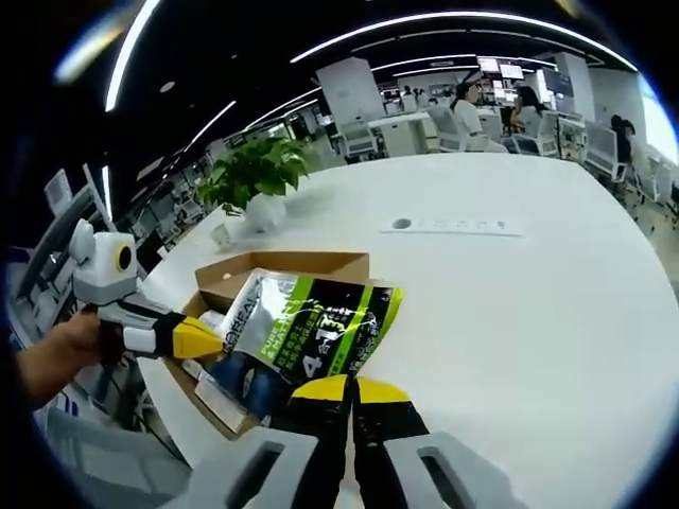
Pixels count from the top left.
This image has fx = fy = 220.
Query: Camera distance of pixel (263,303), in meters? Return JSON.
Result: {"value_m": 0.181}
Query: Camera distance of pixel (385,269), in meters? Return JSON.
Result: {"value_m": 0.379}
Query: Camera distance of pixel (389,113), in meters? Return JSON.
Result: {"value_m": 4.178}
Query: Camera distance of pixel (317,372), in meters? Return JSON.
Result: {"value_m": 0.132}
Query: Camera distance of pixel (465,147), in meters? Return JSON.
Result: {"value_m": 1.756}
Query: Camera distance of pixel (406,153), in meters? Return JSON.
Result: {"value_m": 2.649}
